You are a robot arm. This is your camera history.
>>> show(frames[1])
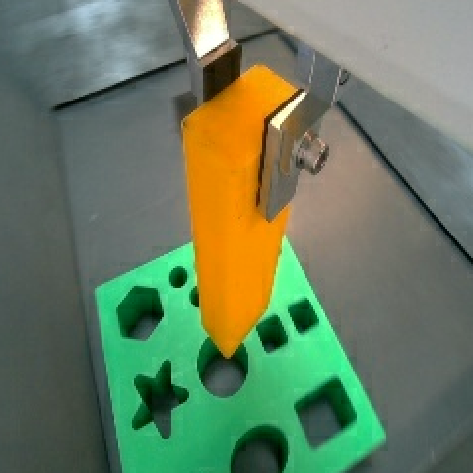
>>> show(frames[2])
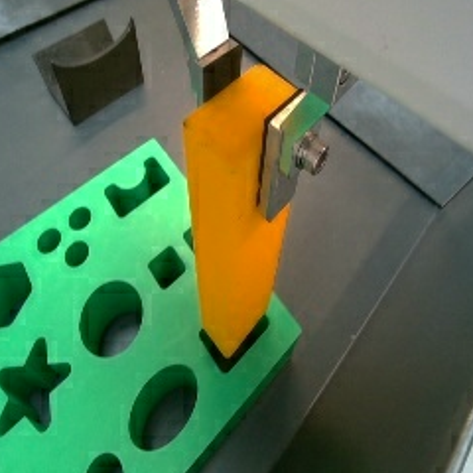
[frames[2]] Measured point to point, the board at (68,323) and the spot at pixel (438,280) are thirty-one centimetres apart.
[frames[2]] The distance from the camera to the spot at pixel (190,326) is twenty-six centimetres.
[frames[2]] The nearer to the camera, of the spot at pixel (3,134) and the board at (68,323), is the board at (68,323).
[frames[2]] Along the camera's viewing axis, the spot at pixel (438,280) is twenty-six centimetres out.
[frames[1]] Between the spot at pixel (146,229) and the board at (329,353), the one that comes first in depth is the board at (329,353).
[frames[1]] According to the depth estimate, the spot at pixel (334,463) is twenty-eight centimetres from the camera.
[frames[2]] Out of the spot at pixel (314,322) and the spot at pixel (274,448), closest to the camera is the spot at pixel (274,448).
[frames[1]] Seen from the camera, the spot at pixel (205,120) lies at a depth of thirteen centimetres.
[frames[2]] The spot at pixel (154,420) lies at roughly twenty-seven centimetres from the camera.
